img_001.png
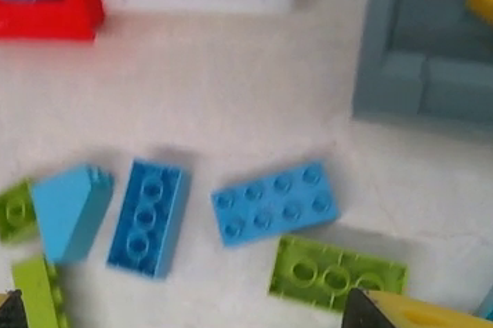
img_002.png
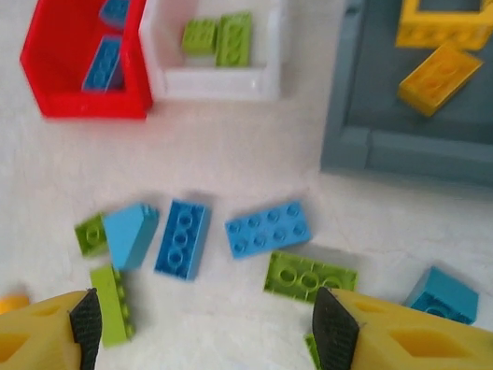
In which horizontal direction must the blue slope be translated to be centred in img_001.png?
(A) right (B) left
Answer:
A
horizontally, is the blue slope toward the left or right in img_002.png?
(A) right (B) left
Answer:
B
